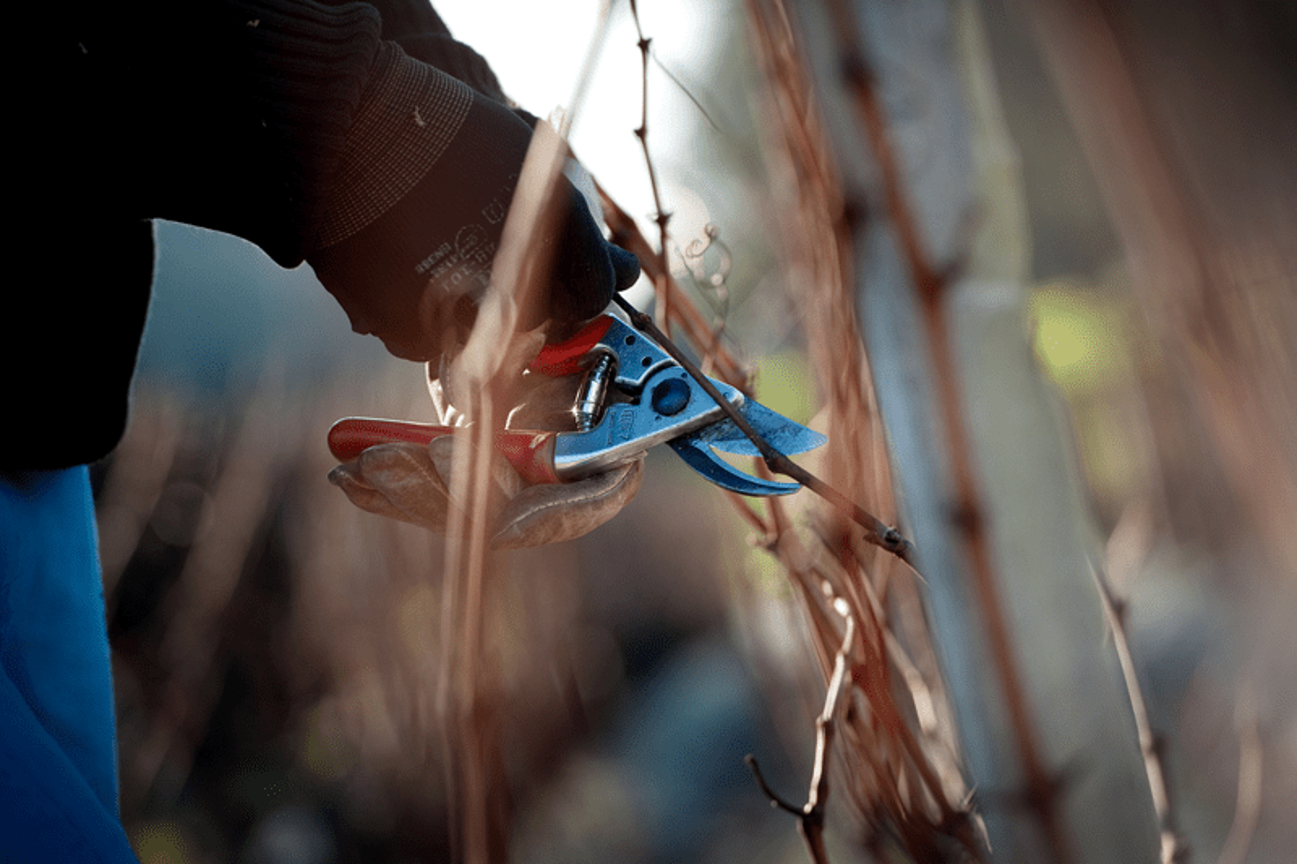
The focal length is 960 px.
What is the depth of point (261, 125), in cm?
36.8
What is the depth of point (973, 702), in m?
0.32
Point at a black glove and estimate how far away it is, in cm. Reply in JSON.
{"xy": [443, 214], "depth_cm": 41.1}
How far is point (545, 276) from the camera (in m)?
0.42
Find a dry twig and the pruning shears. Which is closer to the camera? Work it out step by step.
Dry twig: pixel (822, 751), depth ≈ 37.4 cm
Pruning shears: pixel (616, 417), depth ≈ 46.0 cm
Depths: 37.4 < 46.0
Answer: dry twig
